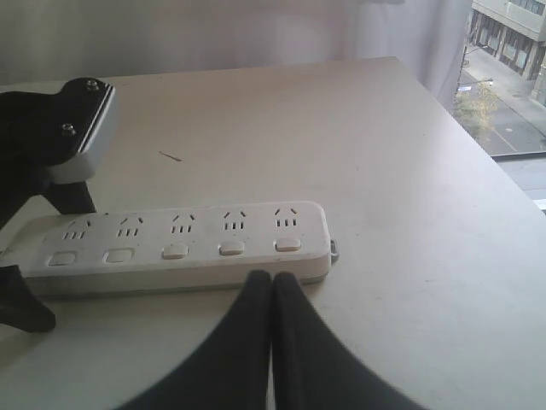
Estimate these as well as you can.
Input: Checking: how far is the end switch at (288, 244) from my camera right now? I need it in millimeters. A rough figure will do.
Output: 289 millimetres.
